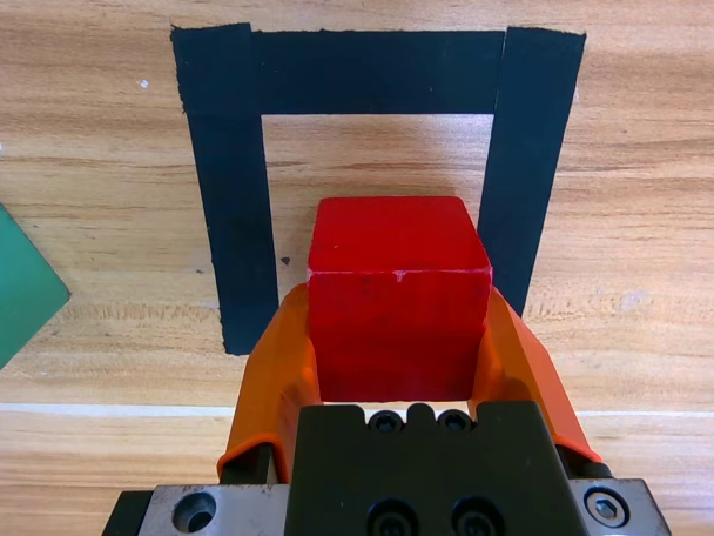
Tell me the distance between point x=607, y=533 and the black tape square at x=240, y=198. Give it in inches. 4.5
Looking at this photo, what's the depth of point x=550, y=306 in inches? 6.0
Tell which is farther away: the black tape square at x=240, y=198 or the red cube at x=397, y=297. black tape square
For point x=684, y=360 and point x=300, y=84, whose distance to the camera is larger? point x=684, y=360
